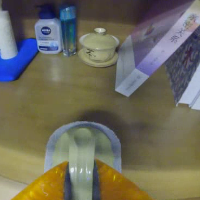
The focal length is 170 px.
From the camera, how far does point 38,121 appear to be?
9.99 inches

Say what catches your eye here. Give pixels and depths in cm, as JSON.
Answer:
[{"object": "purple-covered book", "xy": [165, 42], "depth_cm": 20.5}, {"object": "blue cap", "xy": [45, 12], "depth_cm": 31.4}, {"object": "wooden countertop", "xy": [14, 113], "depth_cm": 26.0}]

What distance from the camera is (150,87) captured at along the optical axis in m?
0.321

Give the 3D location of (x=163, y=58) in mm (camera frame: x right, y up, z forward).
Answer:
(90, 65, 224)

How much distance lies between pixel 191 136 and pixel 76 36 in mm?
342

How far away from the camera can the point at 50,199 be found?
3.25 inches

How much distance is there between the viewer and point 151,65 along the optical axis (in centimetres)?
24.0

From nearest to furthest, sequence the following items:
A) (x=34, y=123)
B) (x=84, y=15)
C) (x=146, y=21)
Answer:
1. (x=34, y=123)
2. (x=146, y=21)
3. (x=84, y=15)

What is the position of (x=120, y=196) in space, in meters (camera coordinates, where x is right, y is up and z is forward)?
(0.014, -0.066, 0.088)

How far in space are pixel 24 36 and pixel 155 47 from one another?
34.3 centimetres

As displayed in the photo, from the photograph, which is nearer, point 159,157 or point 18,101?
point 159,157

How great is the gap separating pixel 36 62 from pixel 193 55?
318 mm

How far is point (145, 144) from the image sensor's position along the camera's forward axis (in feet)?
0.775

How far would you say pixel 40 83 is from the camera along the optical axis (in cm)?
31.7

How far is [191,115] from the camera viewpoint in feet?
0.905

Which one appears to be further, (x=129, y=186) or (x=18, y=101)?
(x=18, y=101)

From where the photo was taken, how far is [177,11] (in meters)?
0.181

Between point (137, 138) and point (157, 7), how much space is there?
9.92 inches
